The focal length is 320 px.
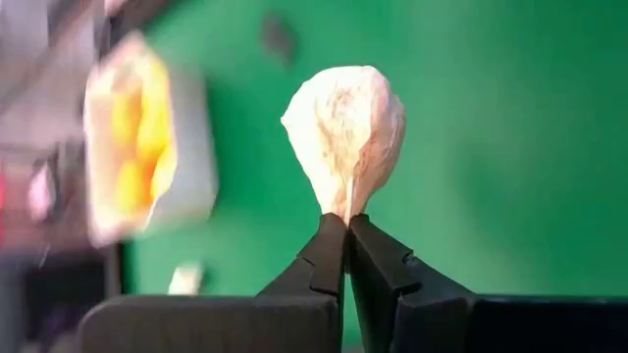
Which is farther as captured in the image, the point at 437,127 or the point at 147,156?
the point at 147,156

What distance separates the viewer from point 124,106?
392 mm

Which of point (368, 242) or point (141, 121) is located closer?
point (368, 242)

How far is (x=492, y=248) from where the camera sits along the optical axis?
21.7 centimetres

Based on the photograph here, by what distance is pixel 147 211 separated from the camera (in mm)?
386

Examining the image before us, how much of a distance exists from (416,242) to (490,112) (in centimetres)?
10.9

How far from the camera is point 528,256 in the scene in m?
0.206

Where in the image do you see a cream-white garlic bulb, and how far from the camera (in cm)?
[345, 127], 10.6 cm

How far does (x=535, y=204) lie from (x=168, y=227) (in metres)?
0.410

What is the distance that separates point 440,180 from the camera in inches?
9.38

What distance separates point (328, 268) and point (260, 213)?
276mm

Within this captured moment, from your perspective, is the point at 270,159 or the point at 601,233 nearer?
the point at 601,233

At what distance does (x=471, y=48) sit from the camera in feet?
0.757

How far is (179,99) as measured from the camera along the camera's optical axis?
0.354m

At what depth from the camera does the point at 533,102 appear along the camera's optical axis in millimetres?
208

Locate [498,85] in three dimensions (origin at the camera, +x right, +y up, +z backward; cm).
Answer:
(12.7, 6.6, -22.0)

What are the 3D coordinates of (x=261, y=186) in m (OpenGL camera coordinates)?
(-0.058, -0.006, -0.337)

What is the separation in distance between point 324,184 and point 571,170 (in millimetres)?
179
